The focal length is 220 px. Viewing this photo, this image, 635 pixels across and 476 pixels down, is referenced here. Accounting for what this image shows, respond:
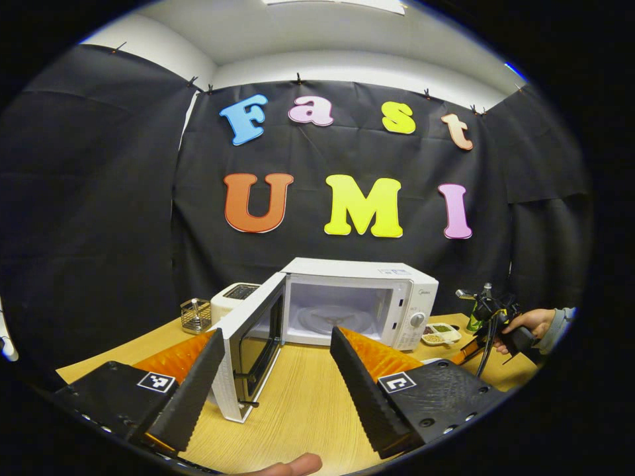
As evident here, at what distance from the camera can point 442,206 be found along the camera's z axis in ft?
2.668

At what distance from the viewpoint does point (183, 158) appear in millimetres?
798

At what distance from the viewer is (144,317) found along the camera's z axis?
61.9cm

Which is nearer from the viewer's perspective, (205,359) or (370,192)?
(205,359)

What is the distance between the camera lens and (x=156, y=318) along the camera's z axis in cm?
67.9

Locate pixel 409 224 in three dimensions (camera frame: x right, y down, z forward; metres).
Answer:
(0.393, -0.065, 0.836)

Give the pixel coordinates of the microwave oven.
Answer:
(356, 301)

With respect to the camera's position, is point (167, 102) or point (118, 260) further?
point (167, 102)

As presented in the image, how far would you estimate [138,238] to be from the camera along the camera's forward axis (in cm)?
62.0

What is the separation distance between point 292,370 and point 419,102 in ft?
4.729

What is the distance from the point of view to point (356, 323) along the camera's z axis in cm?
57.7

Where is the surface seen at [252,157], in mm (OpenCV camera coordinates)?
(-279, -417, 853)

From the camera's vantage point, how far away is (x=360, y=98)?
33.92 inches

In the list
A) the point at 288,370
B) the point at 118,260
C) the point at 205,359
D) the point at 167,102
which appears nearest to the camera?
the point at 205,359

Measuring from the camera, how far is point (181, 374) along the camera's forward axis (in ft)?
0.218

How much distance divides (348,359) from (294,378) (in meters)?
0.359

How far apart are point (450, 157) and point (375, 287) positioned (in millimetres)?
873

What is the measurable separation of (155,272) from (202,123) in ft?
2.839
